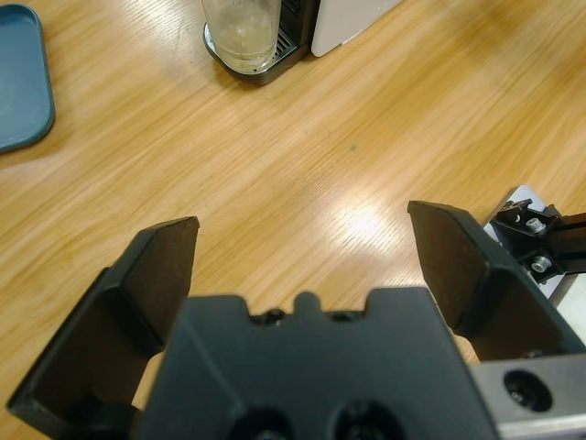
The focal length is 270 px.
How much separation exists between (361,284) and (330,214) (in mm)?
81

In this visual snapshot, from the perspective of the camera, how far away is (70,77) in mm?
275

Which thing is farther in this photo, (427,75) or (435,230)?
(427,75)

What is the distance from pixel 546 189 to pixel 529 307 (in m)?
0.382

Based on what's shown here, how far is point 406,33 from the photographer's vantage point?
1.121 feet

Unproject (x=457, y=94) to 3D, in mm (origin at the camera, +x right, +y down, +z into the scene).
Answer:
(198, -179, 339)

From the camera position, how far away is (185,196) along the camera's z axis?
275 millimetres

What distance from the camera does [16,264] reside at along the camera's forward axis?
24.4cm

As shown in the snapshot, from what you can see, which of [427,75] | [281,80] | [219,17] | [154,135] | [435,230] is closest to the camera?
[435,230]

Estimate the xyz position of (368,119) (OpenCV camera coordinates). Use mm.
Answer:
(81, -137, 317)

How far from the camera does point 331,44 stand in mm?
309

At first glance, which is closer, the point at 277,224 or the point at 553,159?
the point at 277,224

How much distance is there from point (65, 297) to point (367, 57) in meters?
0.412

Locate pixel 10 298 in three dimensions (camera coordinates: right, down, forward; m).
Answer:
(-0.263, 0.055, 0.239)

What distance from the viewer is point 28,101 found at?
26.3 centimetres

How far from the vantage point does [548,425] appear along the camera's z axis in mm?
41

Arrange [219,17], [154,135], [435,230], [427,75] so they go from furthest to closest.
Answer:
1. [427,75]
2. [154,135]
3. [219,17]
4. [435,230]

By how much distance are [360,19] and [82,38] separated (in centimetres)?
30.5

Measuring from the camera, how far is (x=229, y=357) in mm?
48

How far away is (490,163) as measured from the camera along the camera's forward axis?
13.04 inches

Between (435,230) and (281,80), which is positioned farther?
(281,80)

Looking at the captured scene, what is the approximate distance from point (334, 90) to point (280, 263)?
8.27 inches

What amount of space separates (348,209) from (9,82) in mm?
375
